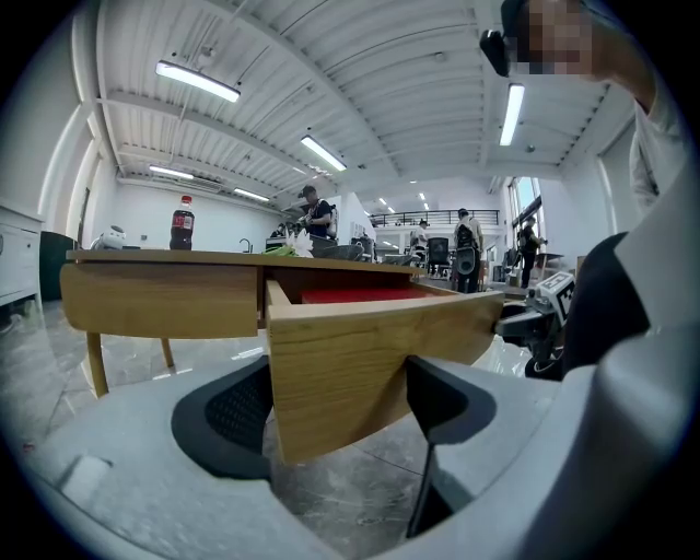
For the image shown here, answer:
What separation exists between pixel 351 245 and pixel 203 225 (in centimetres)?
479.1

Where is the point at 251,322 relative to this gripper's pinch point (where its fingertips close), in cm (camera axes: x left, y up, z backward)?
(15.9, -1.8, -12.8)

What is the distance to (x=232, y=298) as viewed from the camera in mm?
219

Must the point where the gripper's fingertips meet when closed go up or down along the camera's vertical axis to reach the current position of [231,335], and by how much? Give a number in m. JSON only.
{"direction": "down", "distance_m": 0.039}

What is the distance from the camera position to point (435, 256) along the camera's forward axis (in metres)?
3.647

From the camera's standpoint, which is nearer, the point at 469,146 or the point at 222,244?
the point at 469,146

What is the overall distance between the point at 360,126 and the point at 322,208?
1.578 metres

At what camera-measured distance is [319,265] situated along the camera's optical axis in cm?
25.9

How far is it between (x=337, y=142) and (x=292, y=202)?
3.069 m

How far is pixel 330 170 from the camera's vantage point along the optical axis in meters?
3.710

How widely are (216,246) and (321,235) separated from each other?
400.3 centimetres

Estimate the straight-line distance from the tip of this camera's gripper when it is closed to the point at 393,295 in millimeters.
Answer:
216

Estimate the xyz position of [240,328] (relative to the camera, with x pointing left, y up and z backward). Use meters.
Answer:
(0.167, -0.081, -0.231)

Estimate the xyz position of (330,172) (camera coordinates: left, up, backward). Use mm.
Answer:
(386, 2701, -3826)

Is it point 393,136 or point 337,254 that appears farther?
point 393,136

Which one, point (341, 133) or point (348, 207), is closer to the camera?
point (341, 133)

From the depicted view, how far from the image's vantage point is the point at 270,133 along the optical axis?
2.349 m

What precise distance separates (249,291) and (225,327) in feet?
0.232

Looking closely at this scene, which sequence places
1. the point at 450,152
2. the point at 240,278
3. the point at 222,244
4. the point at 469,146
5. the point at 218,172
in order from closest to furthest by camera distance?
the point at 240,278 < the point at 469,146 < the point at 450,152 < the point at 218,172 < the point at 222,244

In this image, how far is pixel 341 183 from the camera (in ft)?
14.367

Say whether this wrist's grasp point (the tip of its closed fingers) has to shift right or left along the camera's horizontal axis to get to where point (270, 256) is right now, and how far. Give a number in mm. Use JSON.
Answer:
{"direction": "left", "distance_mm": 114}

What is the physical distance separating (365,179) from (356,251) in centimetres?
338.2

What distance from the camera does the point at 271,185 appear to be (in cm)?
449.4

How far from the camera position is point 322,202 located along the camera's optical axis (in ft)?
7.192

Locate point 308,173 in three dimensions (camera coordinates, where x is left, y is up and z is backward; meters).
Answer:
(0.899, 2.537, -3.600)

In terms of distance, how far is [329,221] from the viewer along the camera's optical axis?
2.184 metres

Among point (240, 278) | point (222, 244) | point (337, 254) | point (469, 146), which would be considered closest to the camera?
point (240, 278)
